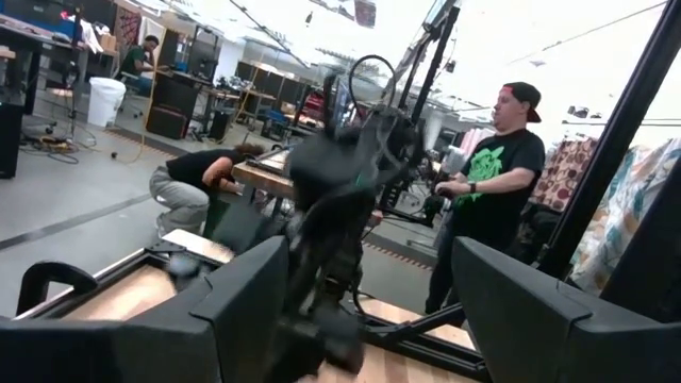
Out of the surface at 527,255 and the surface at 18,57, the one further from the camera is the surface at 18,57.
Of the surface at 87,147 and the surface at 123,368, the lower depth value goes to the surface at 123,368.
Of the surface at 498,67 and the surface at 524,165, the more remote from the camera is the surface at 498,67.
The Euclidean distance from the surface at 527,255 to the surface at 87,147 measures 14.4ft.
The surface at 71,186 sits 9.2ft from the camera.
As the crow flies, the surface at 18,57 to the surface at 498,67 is 16.6ft.
